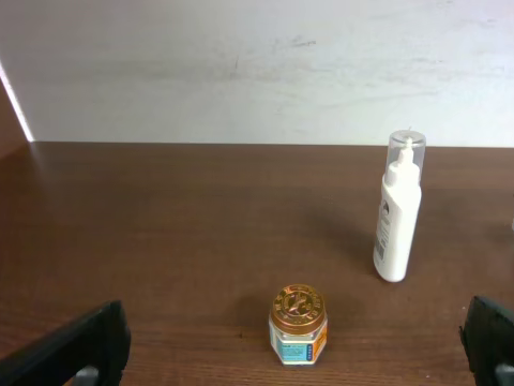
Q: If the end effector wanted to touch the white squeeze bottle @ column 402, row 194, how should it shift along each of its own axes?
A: Right 0.085 m / down 0.058 m / forward 0.195 m.
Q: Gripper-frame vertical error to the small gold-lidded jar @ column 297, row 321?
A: Down 0.118 m.
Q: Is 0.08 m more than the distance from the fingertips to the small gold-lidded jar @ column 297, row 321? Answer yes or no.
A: No.
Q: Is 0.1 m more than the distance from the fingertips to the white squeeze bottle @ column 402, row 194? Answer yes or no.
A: No.
